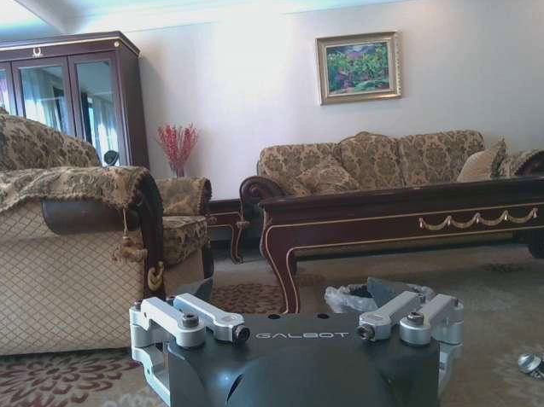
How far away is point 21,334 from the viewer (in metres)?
1.15

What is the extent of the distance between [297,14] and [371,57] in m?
0.84

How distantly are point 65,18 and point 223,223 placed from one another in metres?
2.75

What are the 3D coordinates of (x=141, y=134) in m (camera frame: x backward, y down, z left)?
(-3.317, -0.679, 1.284)

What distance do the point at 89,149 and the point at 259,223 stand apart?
1356mm

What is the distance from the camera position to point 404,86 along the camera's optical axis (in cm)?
331.9

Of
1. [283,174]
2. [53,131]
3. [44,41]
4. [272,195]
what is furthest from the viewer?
[44,41]

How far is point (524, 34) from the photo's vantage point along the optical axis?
3.24m

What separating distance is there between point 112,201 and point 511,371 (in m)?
1.22

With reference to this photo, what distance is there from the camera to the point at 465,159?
2970 millimetres

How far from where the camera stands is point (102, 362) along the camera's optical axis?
1161 mm

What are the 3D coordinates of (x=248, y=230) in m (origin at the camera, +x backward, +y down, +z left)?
(-2.890, 0.236, 0.196)

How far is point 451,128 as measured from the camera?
3.30 meters

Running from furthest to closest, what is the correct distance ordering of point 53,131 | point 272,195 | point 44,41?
1. point 44,41
2. point 272,195
3. point 53,131

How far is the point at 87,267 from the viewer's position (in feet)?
3.71

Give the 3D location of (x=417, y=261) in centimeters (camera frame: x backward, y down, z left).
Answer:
(-219.9, 38.3, -95.6)

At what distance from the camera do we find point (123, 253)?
38.91 inches

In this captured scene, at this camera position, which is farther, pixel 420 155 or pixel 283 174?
pixel 420 155

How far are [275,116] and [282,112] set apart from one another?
0.08 meters

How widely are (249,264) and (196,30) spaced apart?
2.41 meters

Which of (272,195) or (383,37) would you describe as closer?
(272,195)

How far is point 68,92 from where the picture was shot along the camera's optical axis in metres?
3.06
